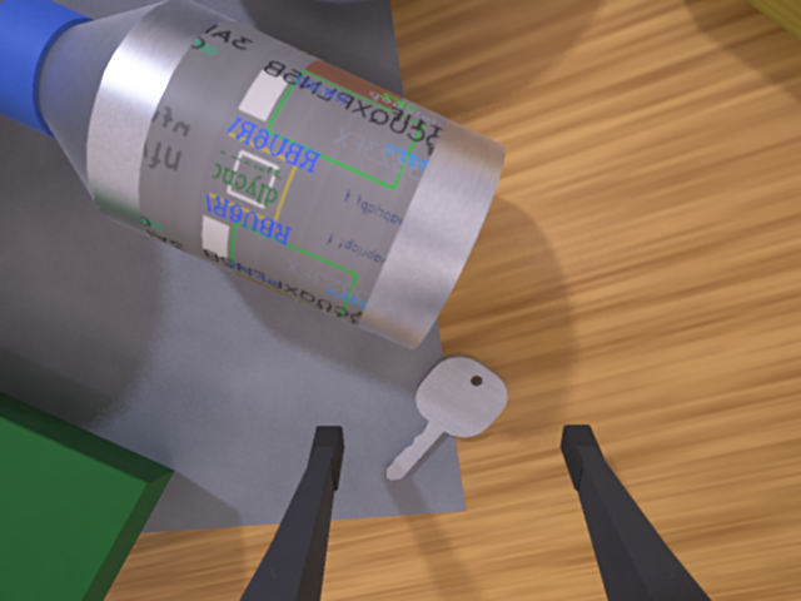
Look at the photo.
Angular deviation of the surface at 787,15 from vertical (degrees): 0
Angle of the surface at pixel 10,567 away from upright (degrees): 55
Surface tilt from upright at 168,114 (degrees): 75
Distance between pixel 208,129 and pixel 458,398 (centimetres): 11
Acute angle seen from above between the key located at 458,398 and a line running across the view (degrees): 55
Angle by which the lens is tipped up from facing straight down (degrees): 21
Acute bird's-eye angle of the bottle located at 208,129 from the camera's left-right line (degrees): 23
